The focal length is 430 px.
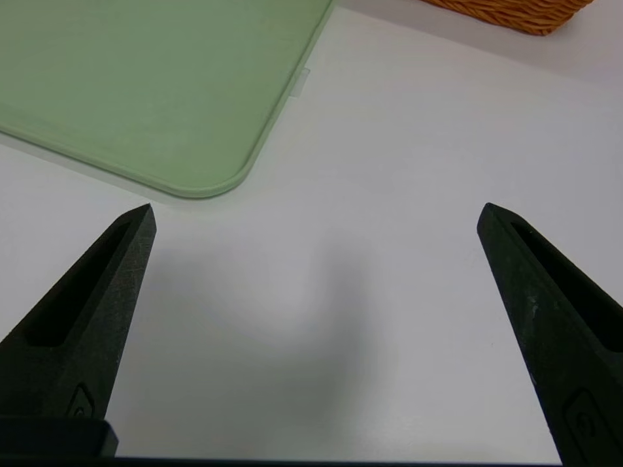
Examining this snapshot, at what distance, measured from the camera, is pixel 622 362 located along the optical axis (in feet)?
0.238

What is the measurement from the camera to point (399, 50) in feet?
1.081

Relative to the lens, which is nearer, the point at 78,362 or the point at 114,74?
the point at 78,362

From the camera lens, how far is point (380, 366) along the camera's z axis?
0.208m

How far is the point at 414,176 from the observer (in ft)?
0.888

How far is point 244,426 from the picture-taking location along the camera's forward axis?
0.184 metres

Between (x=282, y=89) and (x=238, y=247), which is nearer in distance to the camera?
(x=238, y=247)

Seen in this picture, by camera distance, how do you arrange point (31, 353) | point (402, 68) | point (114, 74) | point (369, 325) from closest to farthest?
point (31, 353) → point (369, 325) → point (114, 74) → point (402, 68)

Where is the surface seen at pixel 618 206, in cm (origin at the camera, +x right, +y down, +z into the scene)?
(19.6, -1.7, 28.5)

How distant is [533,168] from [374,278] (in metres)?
0.144

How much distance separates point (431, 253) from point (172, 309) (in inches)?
5.66

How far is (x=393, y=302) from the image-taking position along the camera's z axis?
226mm

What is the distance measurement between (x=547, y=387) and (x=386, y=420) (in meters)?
0.123

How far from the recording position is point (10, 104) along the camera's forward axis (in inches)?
9.67

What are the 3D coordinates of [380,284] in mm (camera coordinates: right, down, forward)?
(36, 27, 230)

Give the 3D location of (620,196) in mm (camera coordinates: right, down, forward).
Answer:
(200, -24, 290)

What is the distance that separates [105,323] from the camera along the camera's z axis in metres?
0.082

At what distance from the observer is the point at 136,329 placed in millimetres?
196

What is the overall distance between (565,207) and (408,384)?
161mm

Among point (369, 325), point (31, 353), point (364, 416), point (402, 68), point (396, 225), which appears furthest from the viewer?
point (402, 68)

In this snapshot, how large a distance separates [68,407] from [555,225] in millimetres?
278

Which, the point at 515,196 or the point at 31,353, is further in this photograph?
the point at 515,196

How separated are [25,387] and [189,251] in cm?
16.2
